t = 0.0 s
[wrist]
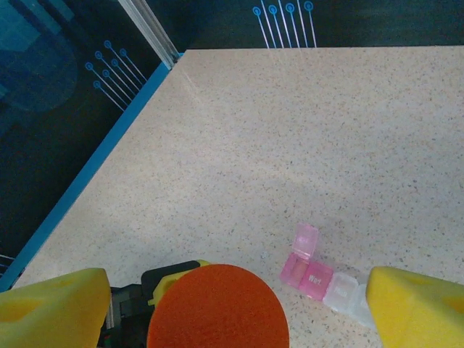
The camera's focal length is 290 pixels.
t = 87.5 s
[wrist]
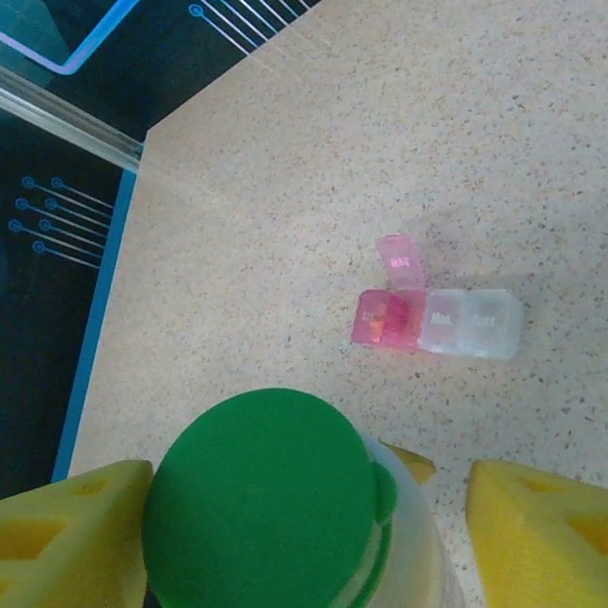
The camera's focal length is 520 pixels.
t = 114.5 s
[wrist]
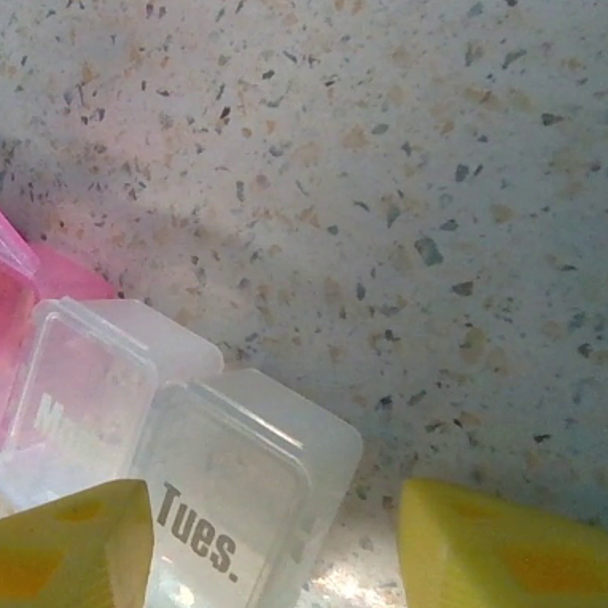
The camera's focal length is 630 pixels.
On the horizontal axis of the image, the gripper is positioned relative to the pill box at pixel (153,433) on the right.
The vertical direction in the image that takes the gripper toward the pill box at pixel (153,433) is up.
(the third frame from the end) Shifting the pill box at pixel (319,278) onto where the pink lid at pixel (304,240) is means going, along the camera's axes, 0.01m left, 0.04m up and 0.01m forward.
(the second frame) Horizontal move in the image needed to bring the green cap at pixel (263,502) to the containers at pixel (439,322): right.
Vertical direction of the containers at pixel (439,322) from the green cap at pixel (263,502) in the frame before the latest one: up
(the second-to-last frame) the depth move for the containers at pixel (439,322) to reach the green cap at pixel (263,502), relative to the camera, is closer
